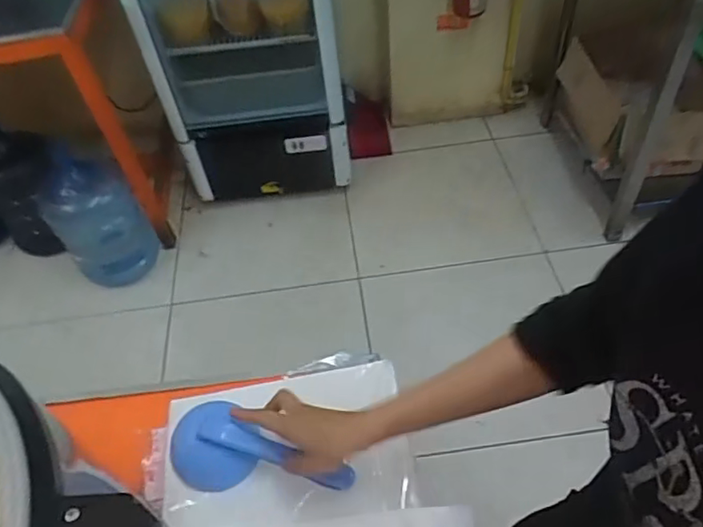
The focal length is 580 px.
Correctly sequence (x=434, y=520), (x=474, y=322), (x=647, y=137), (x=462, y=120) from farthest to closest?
(x=462, y=120) > (x=474, y=322) > (x=647, y=137) > (x=434, y=520)

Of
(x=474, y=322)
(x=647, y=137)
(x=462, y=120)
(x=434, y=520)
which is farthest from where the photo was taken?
(x=462, y=120)

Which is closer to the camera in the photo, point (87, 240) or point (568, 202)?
point (87, 240)

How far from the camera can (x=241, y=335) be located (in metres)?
1.949

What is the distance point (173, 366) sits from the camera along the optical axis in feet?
6.505

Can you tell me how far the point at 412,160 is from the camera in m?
2.188

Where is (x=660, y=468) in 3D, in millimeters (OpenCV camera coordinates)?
(164, 109, 305)

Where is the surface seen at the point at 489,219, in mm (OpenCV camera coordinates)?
(471, -152, 1970)

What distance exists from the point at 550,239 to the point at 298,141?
2.936 feet

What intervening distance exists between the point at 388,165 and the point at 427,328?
679 mm

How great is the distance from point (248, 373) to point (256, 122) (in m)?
0.858

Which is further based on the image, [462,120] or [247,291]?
[462,120]

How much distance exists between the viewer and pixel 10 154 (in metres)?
1.808

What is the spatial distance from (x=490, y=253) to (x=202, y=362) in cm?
104.1

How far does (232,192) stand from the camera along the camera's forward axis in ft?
6.748

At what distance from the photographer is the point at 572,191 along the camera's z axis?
2.010 metres

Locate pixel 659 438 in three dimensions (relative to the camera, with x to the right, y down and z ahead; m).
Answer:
(0.166, 0.094, 0.311)

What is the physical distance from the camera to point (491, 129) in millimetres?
2329

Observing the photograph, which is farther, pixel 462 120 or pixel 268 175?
pixel 462 120

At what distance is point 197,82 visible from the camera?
1.753 m

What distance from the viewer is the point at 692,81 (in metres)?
1.512

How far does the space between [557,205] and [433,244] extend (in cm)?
47.3

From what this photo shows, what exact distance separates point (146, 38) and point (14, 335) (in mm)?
1008
